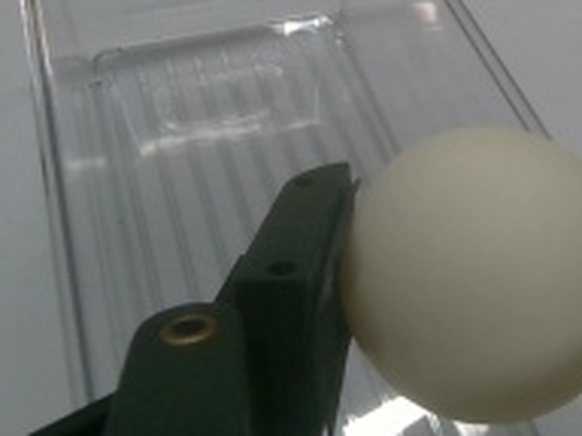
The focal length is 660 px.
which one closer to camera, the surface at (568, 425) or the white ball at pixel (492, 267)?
The white ball at pixel (492, 267)
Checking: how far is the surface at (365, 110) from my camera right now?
Approximately 23.5 cm
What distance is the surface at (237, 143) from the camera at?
Approximately 22.8 cm
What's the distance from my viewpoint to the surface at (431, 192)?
Approximately 7.0 cm
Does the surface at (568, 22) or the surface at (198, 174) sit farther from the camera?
The surface at (568, 22)
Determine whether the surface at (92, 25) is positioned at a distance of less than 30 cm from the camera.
Yes
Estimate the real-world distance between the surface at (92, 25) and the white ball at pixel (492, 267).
Approximately 21.0 cm
